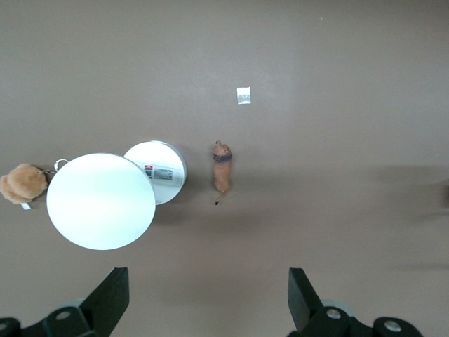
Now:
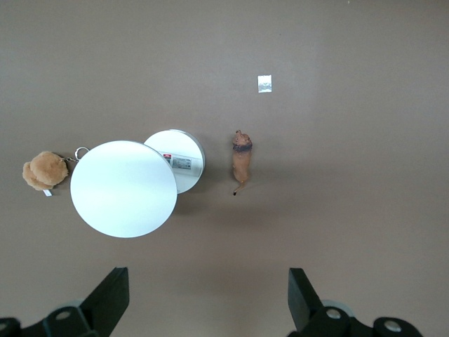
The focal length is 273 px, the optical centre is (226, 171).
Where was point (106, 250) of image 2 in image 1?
[87, 263]
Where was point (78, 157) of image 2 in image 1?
[57, 169]
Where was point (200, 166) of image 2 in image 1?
[181, 176]
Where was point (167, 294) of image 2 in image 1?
[150, 307]
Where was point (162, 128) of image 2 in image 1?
[143, 139]
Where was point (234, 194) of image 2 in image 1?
[216, 203]
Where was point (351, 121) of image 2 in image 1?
[327, 130]
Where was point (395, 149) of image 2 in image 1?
[370, 157]
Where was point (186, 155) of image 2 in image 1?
[167, 166]
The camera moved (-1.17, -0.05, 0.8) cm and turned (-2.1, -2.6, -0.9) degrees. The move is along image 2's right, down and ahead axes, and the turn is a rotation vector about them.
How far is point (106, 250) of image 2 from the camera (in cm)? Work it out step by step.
In image 1: (87, 263)
Lens distortion: small
Corrected for the turn = (87, 263) rotated by (2.1, 2.6, 0.9) degrees = (102, 248)
Disparity in x = 102 − 106 = -4 px, too small to triangulate
Estimated depth ≈ 56.6 cm
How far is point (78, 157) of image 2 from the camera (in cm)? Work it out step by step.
In image 1: (57, 169)
Lens distortion: small
Corrected for the turn = (57, 169) rotated by (2.1, 2.6, 0.9) degrees = (74, 157)
Disparity in x = 74 − 78 = -4 px, too small to triangulate
Estimated depth ≈ 52.7 cm
